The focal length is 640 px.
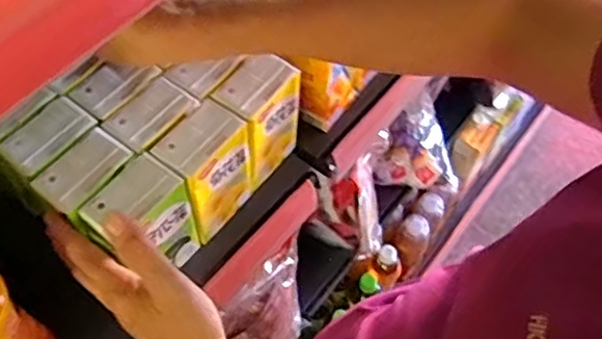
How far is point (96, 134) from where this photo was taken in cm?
47.8

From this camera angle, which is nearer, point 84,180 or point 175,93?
point 84,180

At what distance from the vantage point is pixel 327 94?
1.905ft

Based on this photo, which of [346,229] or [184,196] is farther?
[346,229]

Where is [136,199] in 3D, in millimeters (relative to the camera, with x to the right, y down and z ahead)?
(-114, 21, 446)

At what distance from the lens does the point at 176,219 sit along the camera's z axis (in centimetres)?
48.0

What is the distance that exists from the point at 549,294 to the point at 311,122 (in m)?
0.364

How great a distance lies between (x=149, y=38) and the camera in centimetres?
44.5

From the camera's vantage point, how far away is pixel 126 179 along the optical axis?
456 millimetres

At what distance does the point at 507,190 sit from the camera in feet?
5.673

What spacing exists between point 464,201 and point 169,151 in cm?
113.2

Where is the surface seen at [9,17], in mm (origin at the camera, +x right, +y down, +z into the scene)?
(-126, -66, 278)

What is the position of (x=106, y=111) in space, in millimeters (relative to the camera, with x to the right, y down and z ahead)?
(-149, -44, 491)

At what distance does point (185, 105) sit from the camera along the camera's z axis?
0.493 m

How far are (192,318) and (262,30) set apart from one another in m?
0.198

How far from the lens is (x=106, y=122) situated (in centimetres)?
48.5

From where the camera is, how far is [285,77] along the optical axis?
20.29 inches

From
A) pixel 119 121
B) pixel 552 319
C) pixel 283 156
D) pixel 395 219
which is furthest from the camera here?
pixel 395 219

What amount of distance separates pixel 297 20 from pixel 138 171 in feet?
0.508

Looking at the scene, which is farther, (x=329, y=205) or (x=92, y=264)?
(x=329, y=205)

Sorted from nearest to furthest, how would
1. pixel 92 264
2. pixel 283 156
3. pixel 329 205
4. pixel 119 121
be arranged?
pixel 92 264 < pixel 119 121 < pixel 283 156 < pixel 329 205

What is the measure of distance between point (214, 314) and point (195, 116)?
155mm

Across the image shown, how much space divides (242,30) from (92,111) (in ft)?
0.449
